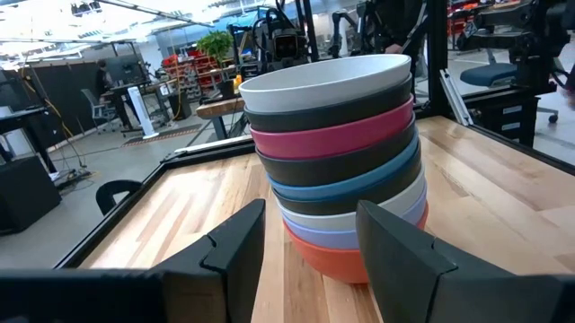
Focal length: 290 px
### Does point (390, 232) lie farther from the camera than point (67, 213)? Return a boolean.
False

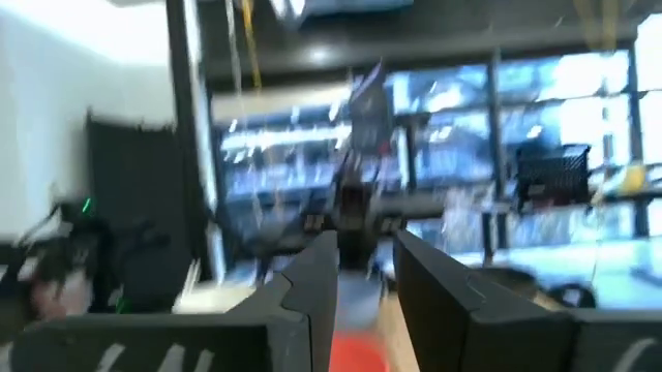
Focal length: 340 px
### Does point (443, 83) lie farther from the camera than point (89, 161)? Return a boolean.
True

